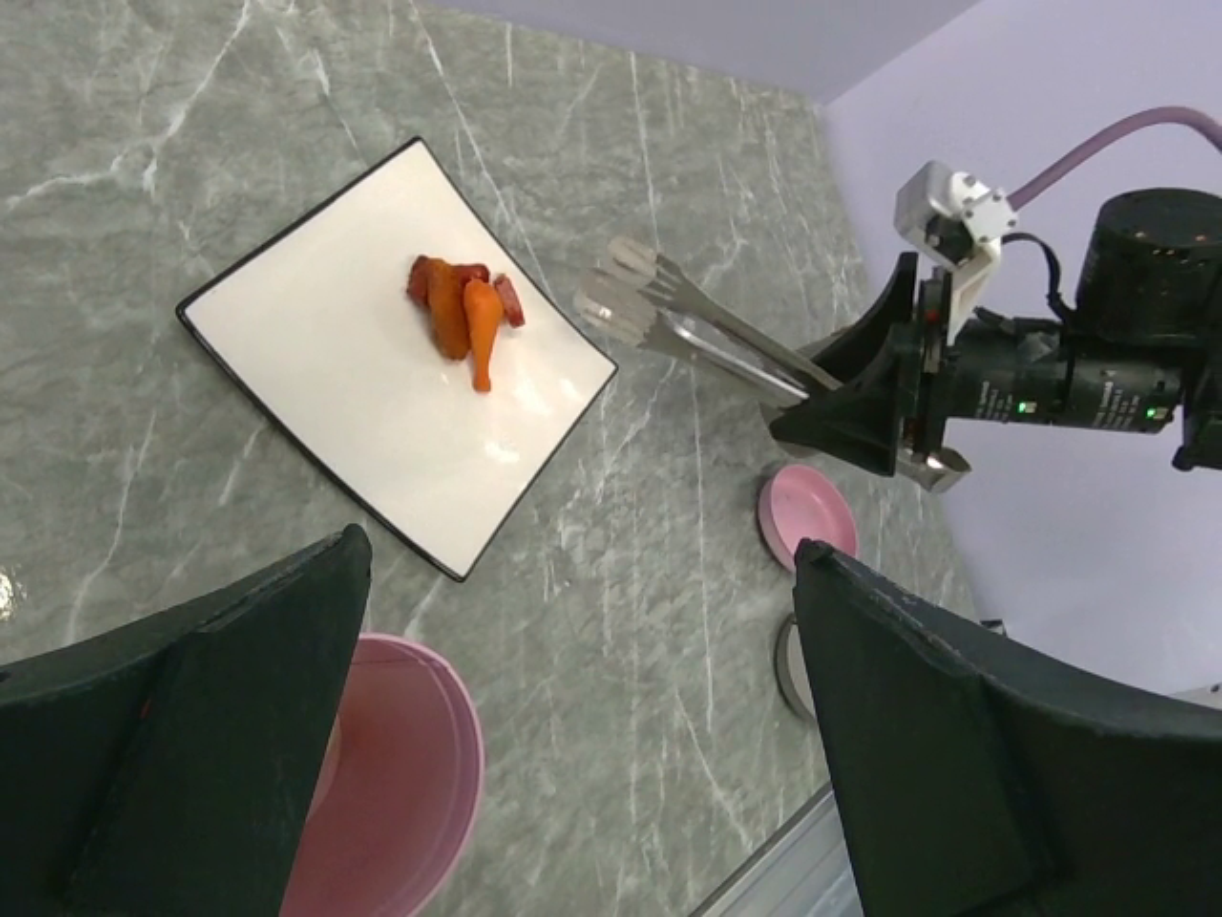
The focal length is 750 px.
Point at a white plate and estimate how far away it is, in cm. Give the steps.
Location: (312, 323)
Opposite edges: (296, 224), (524, 489)
Apparent size = √((524 − 296)² + (489 − 224)²) = 350 px
Real size ≈ 21.3 cm
Depth = focal length × real size / apparent size = 750 × 21.3 / 350 = 45.6 cm
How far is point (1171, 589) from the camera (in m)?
0.817
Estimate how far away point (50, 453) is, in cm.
35.1
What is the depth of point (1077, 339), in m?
0.384
